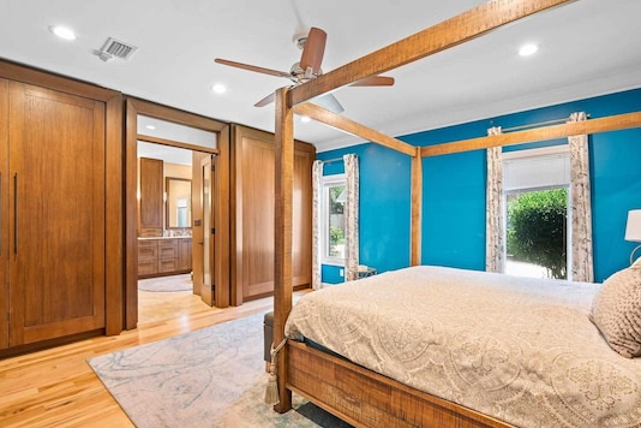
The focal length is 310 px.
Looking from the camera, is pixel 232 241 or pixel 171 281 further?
pixel 171 281

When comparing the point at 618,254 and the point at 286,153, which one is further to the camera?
the point at 618,254

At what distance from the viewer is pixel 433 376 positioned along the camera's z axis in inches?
50.4

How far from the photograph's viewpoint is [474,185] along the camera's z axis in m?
3.68

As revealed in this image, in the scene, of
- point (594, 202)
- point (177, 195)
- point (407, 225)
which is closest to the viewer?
point (594, 202)

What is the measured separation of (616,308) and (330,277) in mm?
4509

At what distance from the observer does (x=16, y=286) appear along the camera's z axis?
9.34 feet

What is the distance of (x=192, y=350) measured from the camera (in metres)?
2.93

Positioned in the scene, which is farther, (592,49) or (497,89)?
(497,89)

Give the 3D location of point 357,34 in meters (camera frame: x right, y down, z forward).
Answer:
(0.28, -1.33, 2.32)

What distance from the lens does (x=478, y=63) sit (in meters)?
2.70

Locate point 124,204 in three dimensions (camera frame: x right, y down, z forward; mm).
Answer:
(-2189, -92, 3489)

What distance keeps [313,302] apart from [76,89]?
3271 mm

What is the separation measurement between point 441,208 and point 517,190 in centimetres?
88

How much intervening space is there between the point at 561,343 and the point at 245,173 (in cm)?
419

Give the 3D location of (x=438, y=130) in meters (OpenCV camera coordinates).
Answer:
(1.60, -1.11, 4.10)

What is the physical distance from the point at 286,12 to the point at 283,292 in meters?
1.86

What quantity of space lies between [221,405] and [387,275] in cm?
154

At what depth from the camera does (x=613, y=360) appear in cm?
98

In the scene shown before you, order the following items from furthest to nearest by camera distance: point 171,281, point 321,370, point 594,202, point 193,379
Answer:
1. point 171,281
2. point 594,202
3. point 193,379
4. point 321,370

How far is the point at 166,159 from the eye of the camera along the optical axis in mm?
7324

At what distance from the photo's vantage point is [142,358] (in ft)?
9.08

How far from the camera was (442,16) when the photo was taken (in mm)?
2110
